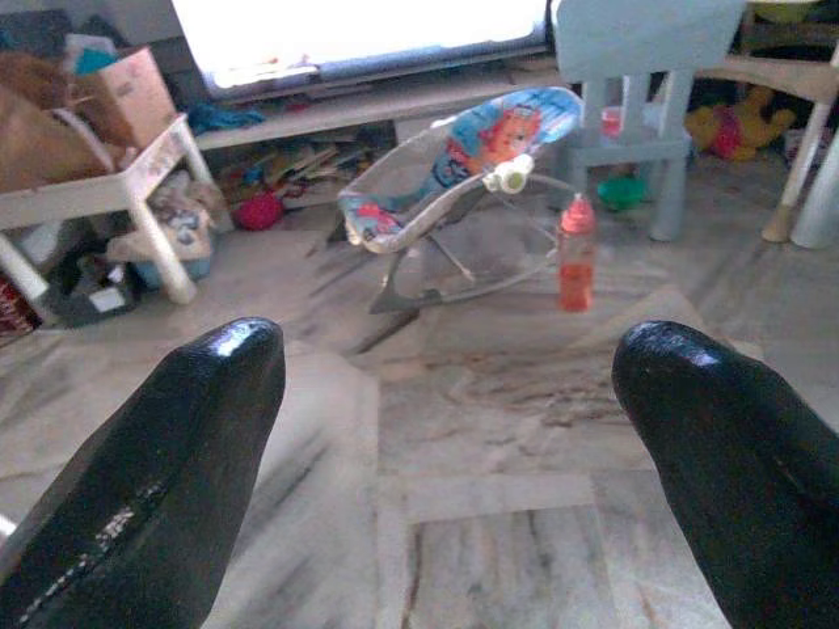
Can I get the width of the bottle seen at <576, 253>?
About 0.077 m, judging by the image.
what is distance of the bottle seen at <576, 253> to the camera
Estimated at 1.156 m.
